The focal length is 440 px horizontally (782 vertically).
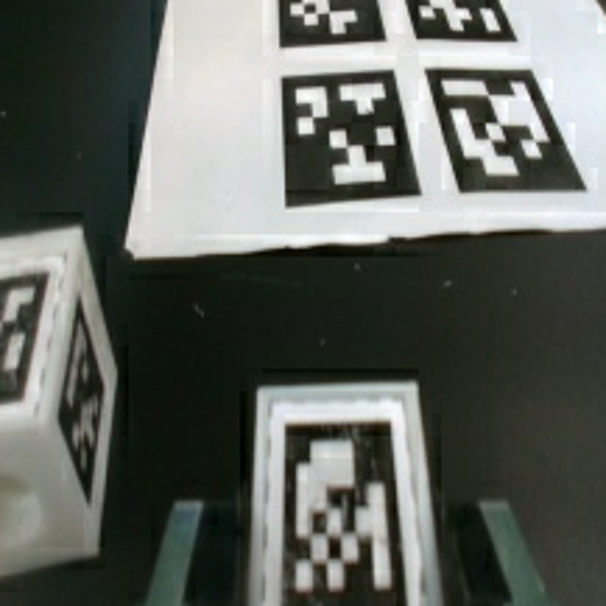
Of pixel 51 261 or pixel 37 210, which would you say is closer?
pixel 51 261

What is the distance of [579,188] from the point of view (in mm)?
157

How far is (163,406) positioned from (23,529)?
0.03m

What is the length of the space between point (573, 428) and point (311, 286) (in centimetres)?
7.6

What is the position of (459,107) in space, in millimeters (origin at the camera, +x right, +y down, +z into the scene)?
(63, -44, 177)

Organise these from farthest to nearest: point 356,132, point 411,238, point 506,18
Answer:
1. point 506,18
2. point 356,132
3. point 411,238

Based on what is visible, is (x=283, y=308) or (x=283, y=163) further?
(x=283, y=163)

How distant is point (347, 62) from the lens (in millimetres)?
189

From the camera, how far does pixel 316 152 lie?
16.4 cm

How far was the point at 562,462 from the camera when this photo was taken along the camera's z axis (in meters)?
0.11

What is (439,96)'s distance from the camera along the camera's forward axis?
0.590ft

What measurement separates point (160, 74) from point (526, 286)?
146 millimetres

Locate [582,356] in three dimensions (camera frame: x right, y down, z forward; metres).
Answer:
(0.081, 0.009, 0.127)

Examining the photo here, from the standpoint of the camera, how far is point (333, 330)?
0.13m

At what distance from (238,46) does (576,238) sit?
13.9cm

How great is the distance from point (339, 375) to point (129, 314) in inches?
2.47

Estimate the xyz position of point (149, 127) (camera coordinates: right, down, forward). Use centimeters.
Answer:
(-5.8, -3.8, 16.9)

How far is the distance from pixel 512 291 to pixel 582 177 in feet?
0.16

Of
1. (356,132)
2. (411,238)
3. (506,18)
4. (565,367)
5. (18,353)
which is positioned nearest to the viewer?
(18,353)

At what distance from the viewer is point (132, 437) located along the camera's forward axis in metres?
0.12

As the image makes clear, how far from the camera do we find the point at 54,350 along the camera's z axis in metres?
0.09

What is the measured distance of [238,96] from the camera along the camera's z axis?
17.8cm
